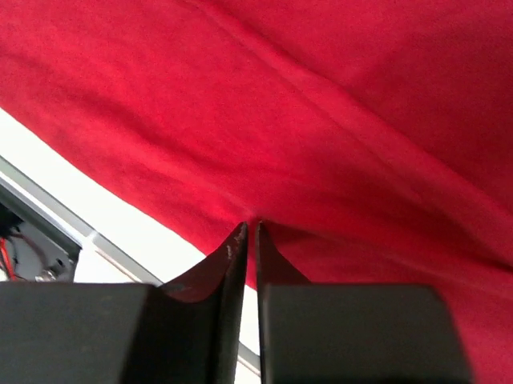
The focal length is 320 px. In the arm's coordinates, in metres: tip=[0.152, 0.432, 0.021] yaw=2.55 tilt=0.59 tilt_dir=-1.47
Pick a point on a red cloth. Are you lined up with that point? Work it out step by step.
Red cloth: pixel (349, 123)
Going straight down, the gripper lands at: (254, 226)
Error right in the picture ~ 0.039 m
Error up in the picture ~ 0.053 m
Picture right, in the arm's axes = (cos(yaw), sin(yaw)) = (cos(2.55), sin(2.55)) = (-0.830, 0.558)
Picture up, in the arm's axes = (-sin(yaw), cos(yaw)) = (-0.558, -0.830)
Move = error right * picture right + error up * picture up = 0.039 * (-0.830, 0.558) + 0.053 * (-0.558, -0.830) = (-0.062, -0.022) m
Target = tip + move = (0.152, 0.432) + (-0.062, -0.022) = (0.090, 0.410) m
Distance to move = sqrt((-0.062)**2 + (-0.022)**2) = 0.066 m
Lined up (within 0.02 m)? 0.066 >= 0.02, so no
